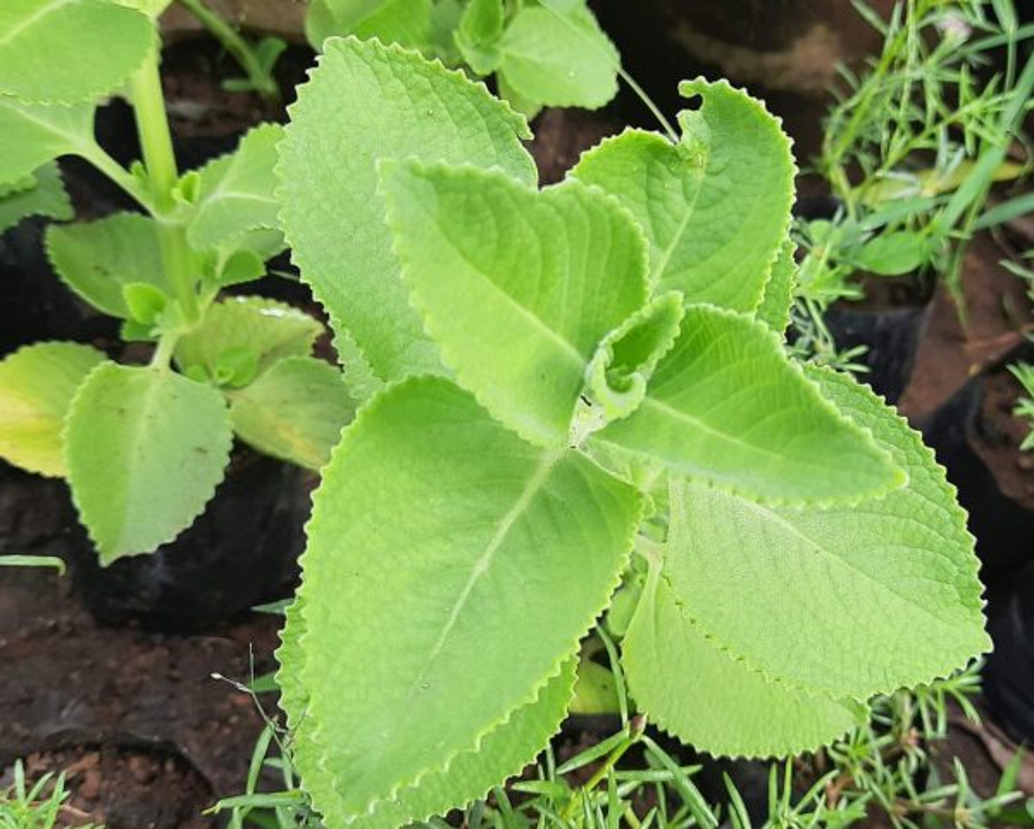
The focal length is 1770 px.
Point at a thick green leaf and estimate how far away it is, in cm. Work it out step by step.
Pixel: (443, 585)
Opposite edges: (343, 809), (509, 433)
Span in pixels = √((509 - 343)² + (809 - 433)²) = 411 px
Actual span ≈ 8.5 cm
Distance from the camera = focal length · actual span / span in pixels = 1770 · 8.5 / 411 = 36.6 cm
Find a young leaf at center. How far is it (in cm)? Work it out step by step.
Pixel: (516, 283)
Opposite edges: (412, 162), (581, 386)
Span in pixels = √((581 - 412)² + (386 - 162)²) = 281 px
Actual span ≈ 5.6 cm
Distance from the camera = focal length · actual span / span in pixels = 1770 · 5.6 / 281 = 35.3 cm
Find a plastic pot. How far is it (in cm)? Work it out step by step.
Pixel: (209, 555)
Opposite edges: (95, 617), (307, 500)
Span in pixels = √((307 - 95)² + (617 - 500)²) = 242 px
Actual span ≈ 8.0 cm
Distance from the camera = focal length · actual span / span in pixels = 1770 · 8.0 / 242 = 58.5 cm
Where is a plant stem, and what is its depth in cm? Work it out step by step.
Pixel: (164, 180)
Opposite edges: (143, 66), (188, 321)
Span in pixels = √((188 - 143)² + (321 - 66)²) = 259 px
Actual span ≈ 7.5 cm
Distance from the camera = focal length · actual span / span in pixels = 1770 · 7.5 / 259 = 51.3 cm
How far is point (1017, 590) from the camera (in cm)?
74.5
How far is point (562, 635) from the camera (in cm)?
36.6
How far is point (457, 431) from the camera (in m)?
0.380
